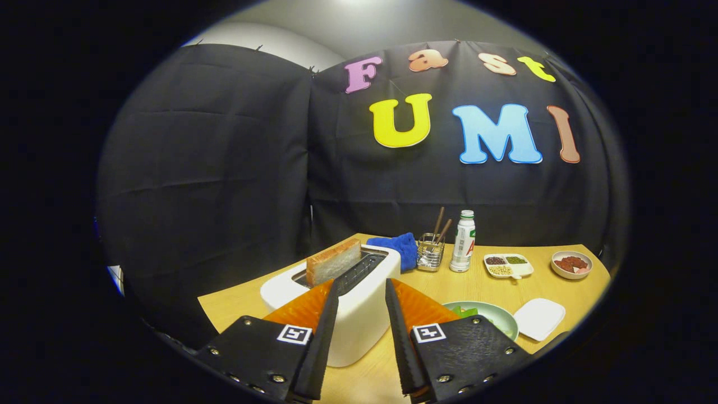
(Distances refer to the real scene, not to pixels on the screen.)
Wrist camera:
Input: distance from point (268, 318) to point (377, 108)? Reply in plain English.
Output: As the crow flies, point (268, 318) to point (377, 108) is 974 mm.
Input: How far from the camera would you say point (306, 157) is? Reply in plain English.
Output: Along the camera's viewing axis, point (306, 157) is 1078 mm out.
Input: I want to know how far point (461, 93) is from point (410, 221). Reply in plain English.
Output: As the crow flies, point (461, 93) to point (410, 221) is 721 mm.
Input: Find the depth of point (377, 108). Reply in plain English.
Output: From where the picture was taken, point (377, 108) is about 790 mm away.
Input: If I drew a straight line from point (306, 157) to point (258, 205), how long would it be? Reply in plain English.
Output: In the real scene, point (306, 157) and point (258, 205) are separated by 456 mm, point to point.
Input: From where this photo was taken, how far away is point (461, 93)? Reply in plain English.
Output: Measured from the camera, point (461, 93) is 568 mm away.
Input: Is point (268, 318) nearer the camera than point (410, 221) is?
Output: Yes.
